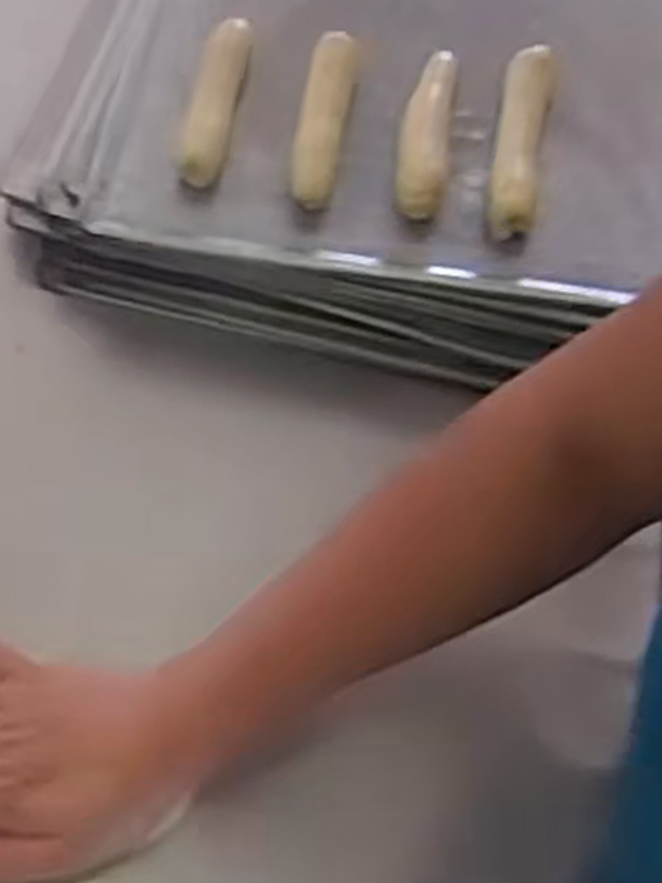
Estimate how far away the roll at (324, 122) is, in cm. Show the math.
Endpoints: (342, 31), (303, 211)
Actual size ≈ 10.0 cm
Size in the image = √((342 − 303)² + (211 − 31)²) = 184 px
Focal length ≈ 1220 px
Distance from the camera = focal length × actual size / size in the image = 1220 × 10.0 / 184 = 66.3 cm
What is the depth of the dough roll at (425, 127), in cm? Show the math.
Endpoints: (434, 53), (419, 224)
Actual size ≈ 9.3 cm
Size in the image = √((434 − 419)² + (224 − 53)²) = 172 px
Distance from the camera = focal length × actual size / size in the image = 1220 × 9.3 / 172 = 66.0 cm
